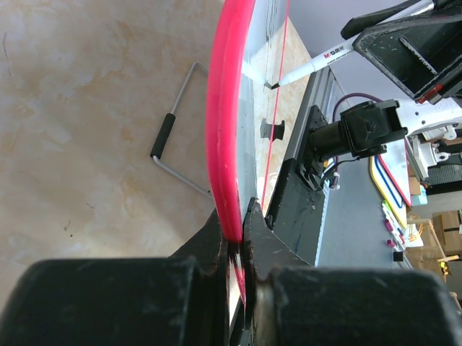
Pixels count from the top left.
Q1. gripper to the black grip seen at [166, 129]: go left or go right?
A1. Left.

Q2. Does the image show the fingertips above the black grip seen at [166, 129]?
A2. No.

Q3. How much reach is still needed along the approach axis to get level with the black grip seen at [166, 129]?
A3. 14.0 centimeters.

